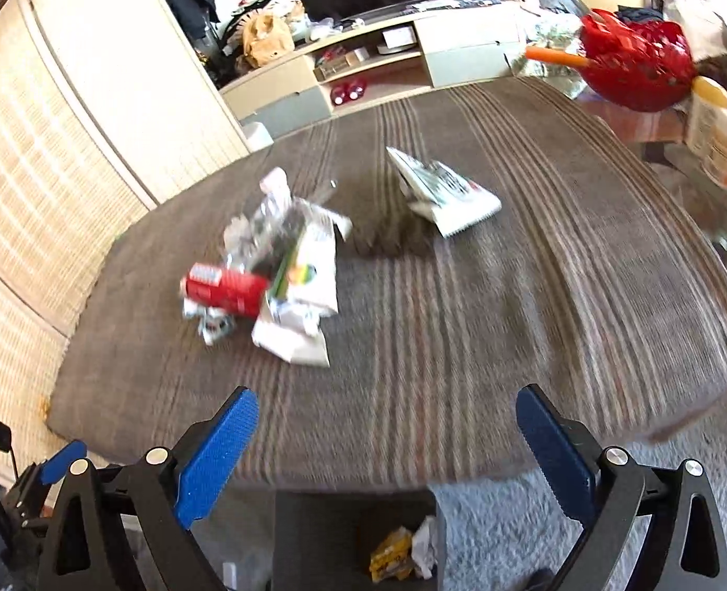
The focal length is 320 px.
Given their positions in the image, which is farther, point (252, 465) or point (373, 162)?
point (373, 162)

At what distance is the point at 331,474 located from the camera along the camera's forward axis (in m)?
0.173

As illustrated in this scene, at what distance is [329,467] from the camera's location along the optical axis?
6.90 inches

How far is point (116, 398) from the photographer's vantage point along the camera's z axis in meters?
0.291

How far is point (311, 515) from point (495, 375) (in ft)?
1.064

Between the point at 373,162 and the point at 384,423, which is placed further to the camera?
the point at 373,162

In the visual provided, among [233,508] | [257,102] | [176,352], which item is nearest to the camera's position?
[176,352]

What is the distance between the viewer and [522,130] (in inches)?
12.06

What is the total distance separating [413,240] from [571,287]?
12.6 centimetres

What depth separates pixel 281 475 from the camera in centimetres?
18.3

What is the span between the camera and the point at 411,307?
0.727 feet

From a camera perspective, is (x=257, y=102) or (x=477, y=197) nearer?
(x=477, y=197)

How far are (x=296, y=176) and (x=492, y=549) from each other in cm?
63.9

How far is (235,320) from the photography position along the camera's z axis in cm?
28.0

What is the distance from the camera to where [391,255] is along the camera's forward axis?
256 millimetres

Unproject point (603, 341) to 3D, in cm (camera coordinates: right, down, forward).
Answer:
(14.5, 2.8, 15.4)

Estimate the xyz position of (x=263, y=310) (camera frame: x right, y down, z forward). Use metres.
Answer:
(-0.070, 0.010, 0.216)

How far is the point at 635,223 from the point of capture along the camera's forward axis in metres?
0.186

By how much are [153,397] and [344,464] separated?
226mm

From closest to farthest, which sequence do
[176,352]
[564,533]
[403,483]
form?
[403,483], [176,352], [564,533]

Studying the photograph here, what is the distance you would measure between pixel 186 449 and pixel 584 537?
9.7 centimetres

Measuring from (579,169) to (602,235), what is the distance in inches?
3.61

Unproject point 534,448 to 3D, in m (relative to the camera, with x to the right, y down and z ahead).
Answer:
(0.055, 0.050, 0.085)
